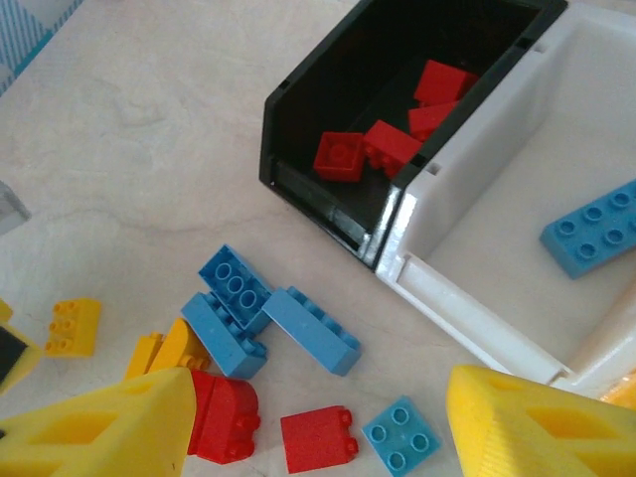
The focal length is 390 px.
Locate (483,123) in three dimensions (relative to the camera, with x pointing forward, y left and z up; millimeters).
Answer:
(203, -89, 61)

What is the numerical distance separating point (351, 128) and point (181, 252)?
0.180 metres

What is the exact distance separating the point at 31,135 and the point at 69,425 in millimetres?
556

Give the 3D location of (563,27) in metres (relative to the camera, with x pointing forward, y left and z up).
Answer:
(0.208, -0.135, 0.114)

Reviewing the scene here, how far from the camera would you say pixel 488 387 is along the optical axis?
7.7 cm

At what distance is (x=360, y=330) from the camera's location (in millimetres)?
263

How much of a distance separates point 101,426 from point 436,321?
0.611 ft

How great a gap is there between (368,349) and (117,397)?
201mm

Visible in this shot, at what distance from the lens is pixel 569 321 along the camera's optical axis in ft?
0.729

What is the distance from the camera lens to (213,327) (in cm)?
26.5

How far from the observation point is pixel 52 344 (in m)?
0.321

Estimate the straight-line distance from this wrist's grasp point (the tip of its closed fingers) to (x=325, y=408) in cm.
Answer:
16.0

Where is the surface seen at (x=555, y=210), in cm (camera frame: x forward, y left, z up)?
(24.7, -15.4, 1.9)

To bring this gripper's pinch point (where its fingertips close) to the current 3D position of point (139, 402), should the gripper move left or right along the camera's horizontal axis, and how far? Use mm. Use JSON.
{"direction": "left", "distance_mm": 34}

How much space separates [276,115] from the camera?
0.865ft

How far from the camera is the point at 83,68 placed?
0.513 m

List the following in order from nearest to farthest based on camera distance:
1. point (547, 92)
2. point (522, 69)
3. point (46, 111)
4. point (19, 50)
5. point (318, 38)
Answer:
1. point (522, 69)
2. point (547, 92)
3. point (318, 38)
4. point (46, 111)
5. point (19, 50)

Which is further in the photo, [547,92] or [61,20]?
[61,20]

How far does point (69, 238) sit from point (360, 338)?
319 millimetres

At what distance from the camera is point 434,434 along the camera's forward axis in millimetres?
226

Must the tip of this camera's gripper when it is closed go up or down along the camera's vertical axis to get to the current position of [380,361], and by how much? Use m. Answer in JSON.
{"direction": "down", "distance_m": 0.043}

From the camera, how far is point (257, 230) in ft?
1.055

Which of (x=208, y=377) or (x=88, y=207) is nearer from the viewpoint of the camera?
(x=208, y=377)

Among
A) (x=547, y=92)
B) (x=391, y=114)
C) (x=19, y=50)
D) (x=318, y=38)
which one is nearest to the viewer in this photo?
(x=547, y=92)

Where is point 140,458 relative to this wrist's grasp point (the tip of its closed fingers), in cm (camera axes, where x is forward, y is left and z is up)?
(-2.6, 3.1, -0.3)

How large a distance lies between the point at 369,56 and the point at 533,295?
20.2 cm

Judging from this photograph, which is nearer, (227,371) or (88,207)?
(227,371)
